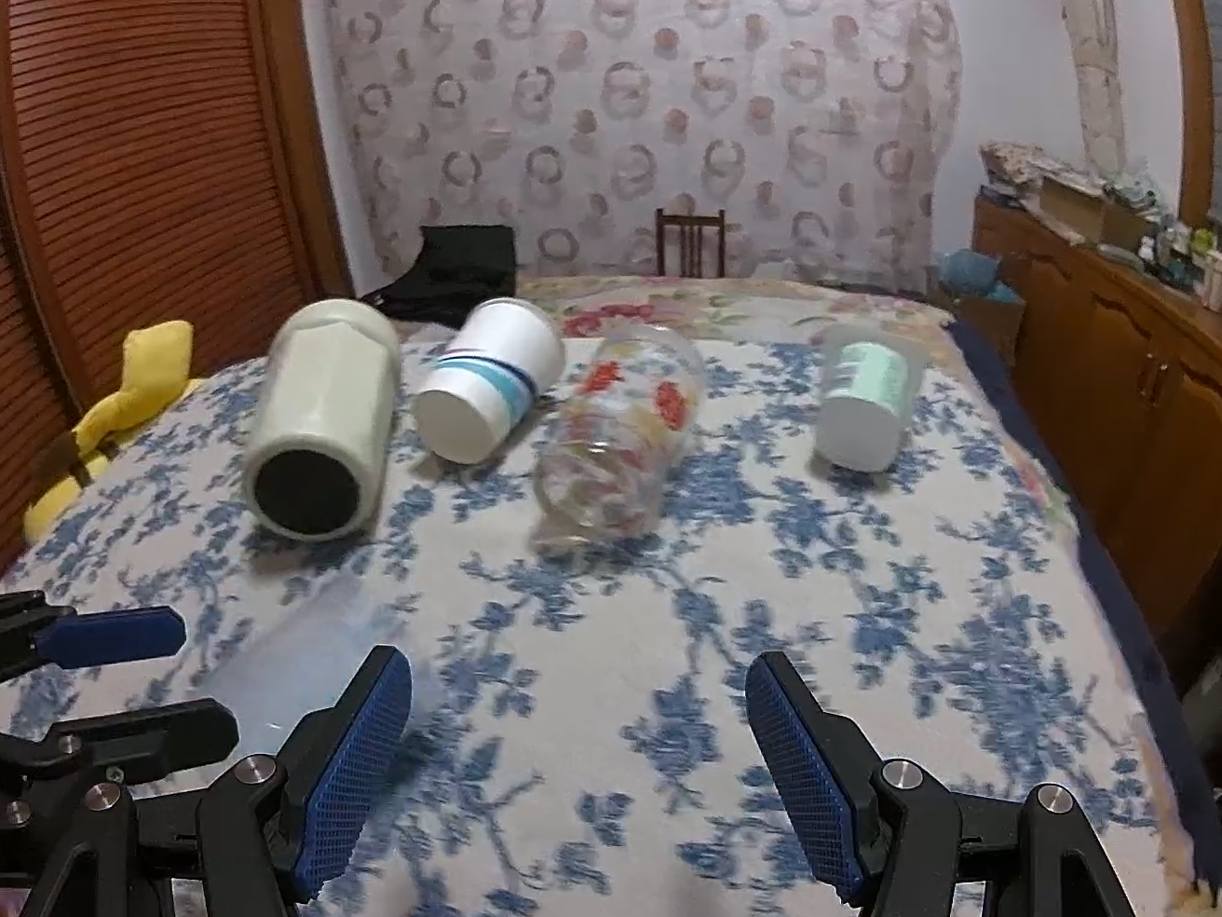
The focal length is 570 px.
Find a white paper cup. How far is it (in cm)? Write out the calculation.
Location: (508, 351)
Opposite edges: (445, 350), (527, 411)
Size in pixels = √((527 - 445)² + (411 - 350)²) = 102 px
True size ≈ 5.7 cm
Distance from the camera = focal length × true size / size in pixels = 570 × 5.7 / 102 = 31.9 cm
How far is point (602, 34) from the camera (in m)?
1.467
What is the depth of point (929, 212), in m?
1.554
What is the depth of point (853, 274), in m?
1.798
